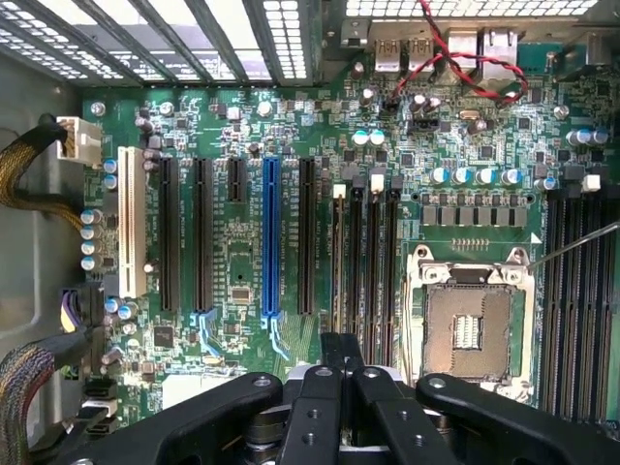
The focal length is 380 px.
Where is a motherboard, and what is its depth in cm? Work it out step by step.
Pixel: (259, 220)
Edge pixels: (82, 246), (549, 224)
Size in pixels = sqrt((549 - 82)^2 + (246 - 224)^2) = 468 px
Physical size: about 27.3 cm
Distance = focal length * physical size / size in pixels = 380 * 27.3 / 468 = 22.2 cm
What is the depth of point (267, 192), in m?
0.22
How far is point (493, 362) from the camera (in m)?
0.22
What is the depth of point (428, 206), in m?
0.22
